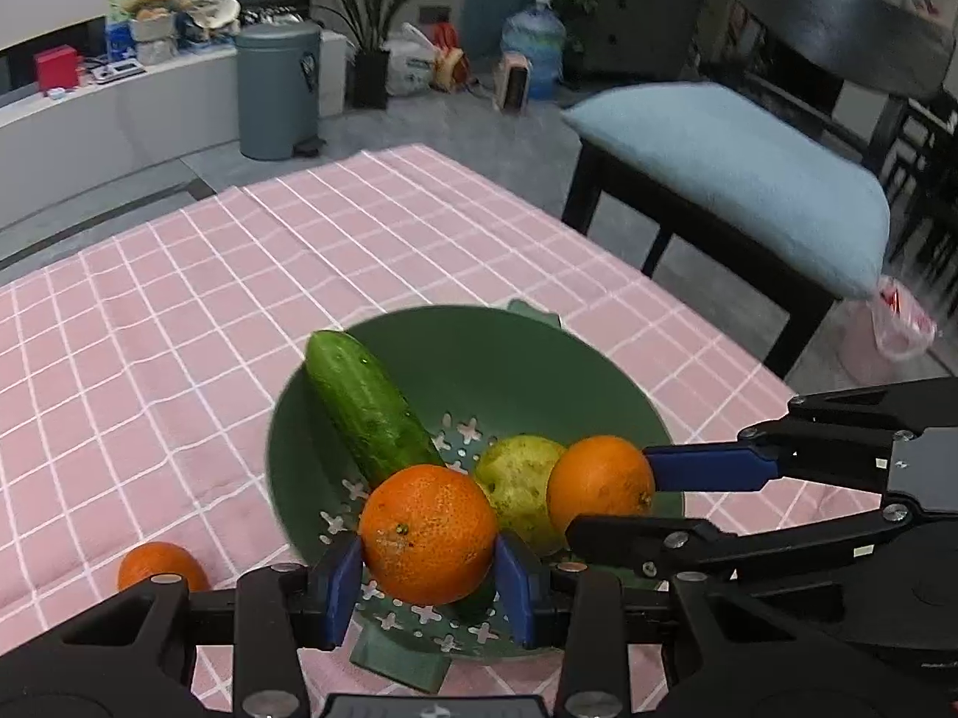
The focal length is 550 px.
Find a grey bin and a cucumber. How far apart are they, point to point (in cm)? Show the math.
Grey bin: pixel (277, 63), depth: about 122.1 cm
Cucumber: pixel (372, 416), depth: about 24.3 cm
Difference in the image plane: about 102.4 cm
Depth difference = 122.1 - 24.3 = 97.8 cm
Total distance = sqrt(difference in the image plane^2 + depth difference^2) = sqrt(102.4^2 + 97.8^2) = 141.6 cm
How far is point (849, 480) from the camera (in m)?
0.14
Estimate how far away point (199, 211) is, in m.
0.49
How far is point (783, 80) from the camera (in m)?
2.70
